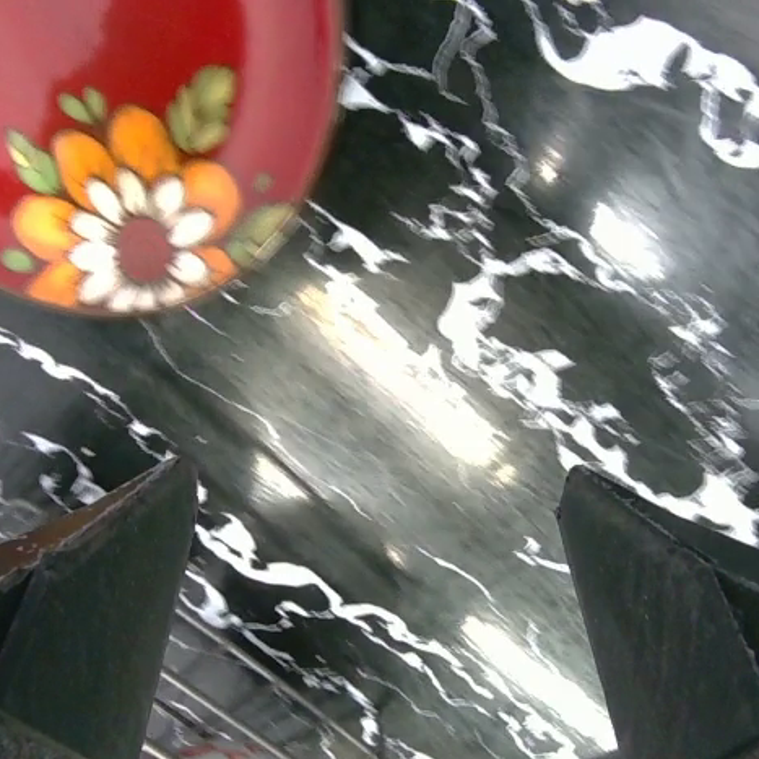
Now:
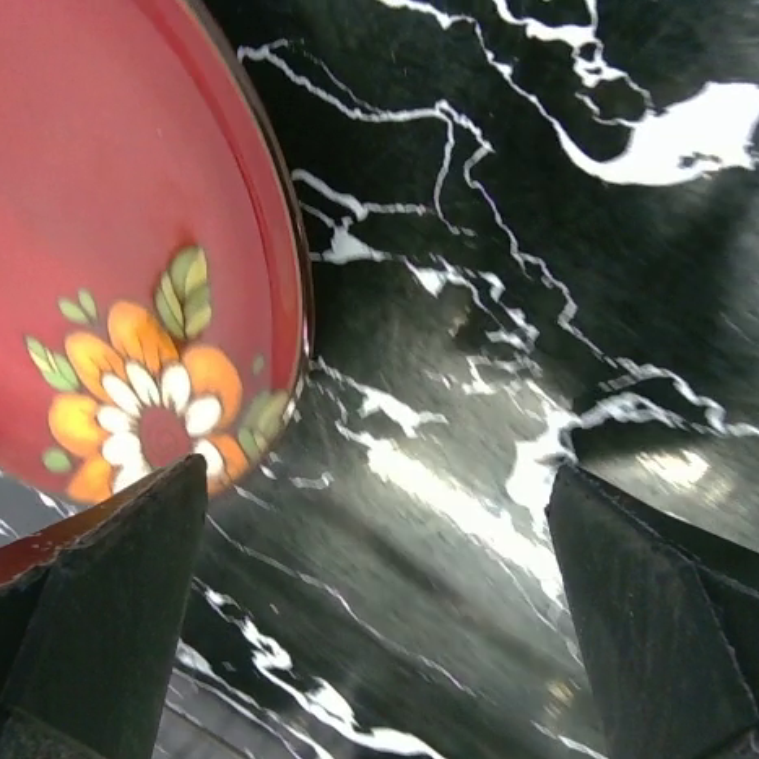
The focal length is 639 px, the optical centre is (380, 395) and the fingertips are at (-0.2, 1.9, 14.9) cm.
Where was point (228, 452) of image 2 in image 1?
[214, 262]
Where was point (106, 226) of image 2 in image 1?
[137, 29]
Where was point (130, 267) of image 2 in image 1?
[151, 72]
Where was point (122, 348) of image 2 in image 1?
[119, 154]
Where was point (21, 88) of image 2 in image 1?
out of view
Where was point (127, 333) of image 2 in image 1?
[128, 140]
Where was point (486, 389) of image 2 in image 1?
[441, 234]
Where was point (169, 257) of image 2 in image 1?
[195, 70]
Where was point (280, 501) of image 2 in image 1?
[233, 328]
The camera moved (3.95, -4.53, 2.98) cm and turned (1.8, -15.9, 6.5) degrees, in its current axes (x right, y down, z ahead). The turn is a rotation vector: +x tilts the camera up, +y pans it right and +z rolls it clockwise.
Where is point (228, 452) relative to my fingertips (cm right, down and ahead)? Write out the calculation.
Same point in image 1: (214, 262)
Lens distortion: small
With the camera's turn undone = (214, 262) rotated by (-1.8, 15.9, -6.5) degrees = (383, 296)
Shift in y = 296 − 452 = -156 px
Pixels from centre = 296 − 395 = -99 px
Depth = (focal length × move down − pixels from centre × move ahead) ÷ shift = (639 × (-4.53) − (-99) × 2.98) ÷ (-156) = (-2894.67 − (-295.02)) ÷ (-156) = -2599.65 ÷ (-156) = 16.7 cm
Right of the camera = (x − centre x) × depth ÷ focal length = (228 − 380) × 16.7 ÷ 639 = -4.0 cm
Down from the camera = (y − centre y) × depth ÷ focal length = (452 − 395) × 16.7 ÷ 639 = 1.5 cm
Offset = (right, down, depth) − fingertips = (-4.0, 1.5, 16.7) − (-0.2, 1.9, 14.9) = (-3.8, -0.4, 1.8) cm
If I closed now, would that point be between the fingertips? maybe
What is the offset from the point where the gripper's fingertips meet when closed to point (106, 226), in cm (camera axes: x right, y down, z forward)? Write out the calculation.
Same point in image 1: (137, 29)
Lens distortion: small
With the camera's turn undone = (137, 29) rotated by (-1.8, 15.9, -6.5) degrees = (292, 97)
Shift in x = 292 − 106 = 186 px
Pixels from centre = 292 − 380 = -88 px
Depth = (focal length × move right − pixels from centre × move ahead) ÷ shift = (639 × 3.95 − (-88) × 2.98) ÷ 186 = (2524.05 − (-262.24)) ÷ 186 = 2786.29 ÷ 186 = 15.0 cm
Right of the camera = (x − centre x) × depth ÷ focal length = (106 − 380) × 15.0 ÷ 639 = -6.4 cm
Down from the camera = (y − centre y) × depth ÷ focal length = (226 − 395) × 15.0 ÷ 639 = -4.0 cm
Offset = (right, down, depth) − fingertips = (-6.4, -4.0, 15.0) − (-0.2, 1.9, 14.9) = (-6.2, -5.9, 0.1) cm
If I closed now, would that point be between the fingertips? no
